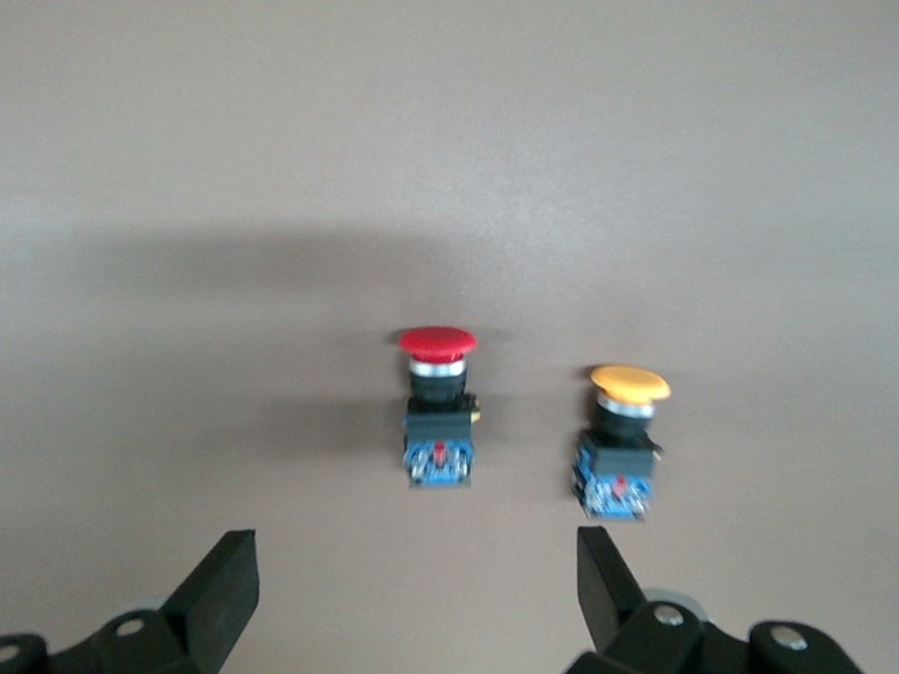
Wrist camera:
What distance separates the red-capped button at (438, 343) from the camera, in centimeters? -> 26.9 centimeters
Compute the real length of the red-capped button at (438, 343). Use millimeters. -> 38 millimeters
